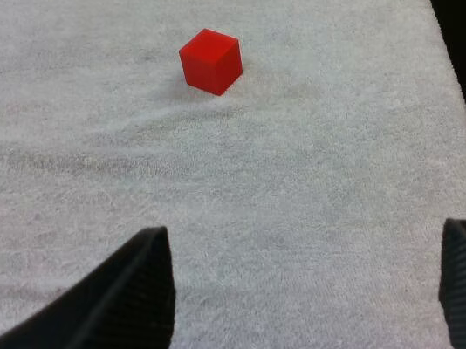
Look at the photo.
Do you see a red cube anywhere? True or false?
True.
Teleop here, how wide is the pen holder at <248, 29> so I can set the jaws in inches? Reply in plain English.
I don't see a pen holder.
